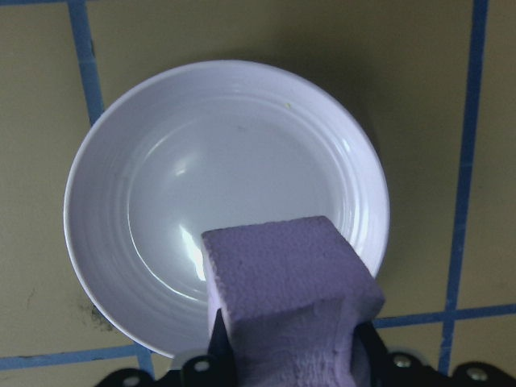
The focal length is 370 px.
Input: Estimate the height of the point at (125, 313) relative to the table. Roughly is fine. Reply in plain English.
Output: Relative to the table, the height of the point at (125, 313) is 2 centimeters.
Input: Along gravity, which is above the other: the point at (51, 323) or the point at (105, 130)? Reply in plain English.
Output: The one that's higher is the point at (105, 130).
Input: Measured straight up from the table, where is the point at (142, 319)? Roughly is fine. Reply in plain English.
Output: Measured up from the table, the point at (142, 319) is at 2 centimeters.
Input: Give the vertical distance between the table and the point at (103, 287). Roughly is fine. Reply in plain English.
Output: Relative to the table, the height of the point at (103, 287) is 2 centimeters.
